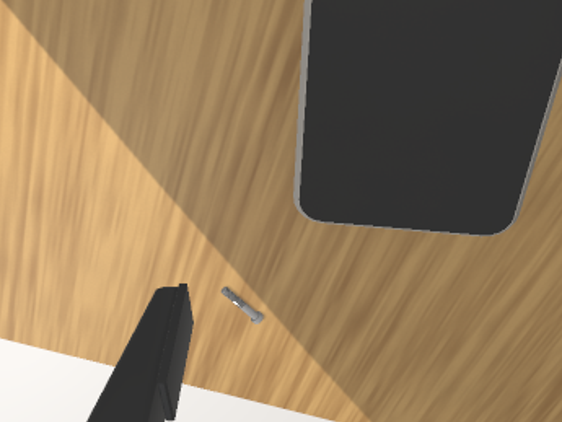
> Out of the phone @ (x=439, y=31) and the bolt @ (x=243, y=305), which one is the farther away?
bolt
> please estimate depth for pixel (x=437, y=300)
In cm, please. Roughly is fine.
28
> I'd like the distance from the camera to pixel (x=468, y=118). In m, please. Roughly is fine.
0.22
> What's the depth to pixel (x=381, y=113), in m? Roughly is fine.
0.22
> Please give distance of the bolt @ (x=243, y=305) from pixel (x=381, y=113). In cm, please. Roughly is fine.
10
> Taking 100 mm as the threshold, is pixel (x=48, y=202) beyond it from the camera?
Yep
